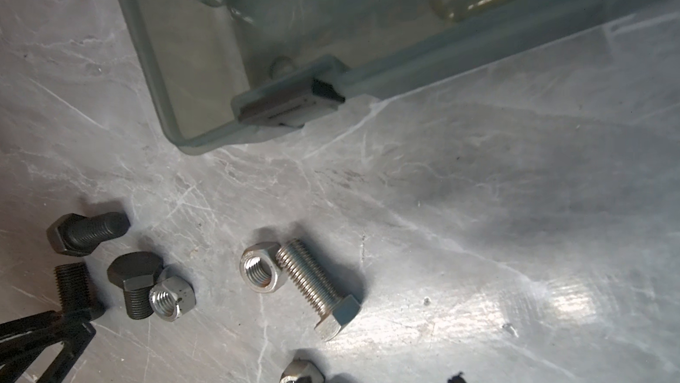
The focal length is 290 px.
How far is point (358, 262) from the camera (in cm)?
15.6
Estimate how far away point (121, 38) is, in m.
0.165
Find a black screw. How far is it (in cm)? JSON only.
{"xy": [134, 269], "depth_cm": 18.0}
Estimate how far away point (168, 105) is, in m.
0.107
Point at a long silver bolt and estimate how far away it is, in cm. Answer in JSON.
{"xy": [338, 307], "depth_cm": 14.2}
